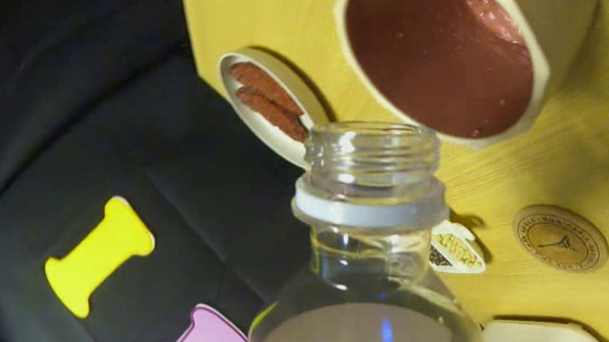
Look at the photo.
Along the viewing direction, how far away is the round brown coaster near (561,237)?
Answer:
0.252 m.
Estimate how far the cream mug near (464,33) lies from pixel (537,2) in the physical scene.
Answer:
0.082 m.
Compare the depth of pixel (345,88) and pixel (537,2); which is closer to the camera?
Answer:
Pixel (537,2).
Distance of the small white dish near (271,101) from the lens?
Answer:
0.464 m.
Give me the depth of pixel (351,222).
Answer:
0.074 m.
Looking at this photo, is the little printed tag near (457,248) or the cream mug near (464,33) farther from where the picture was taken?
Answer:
The little printed tag.
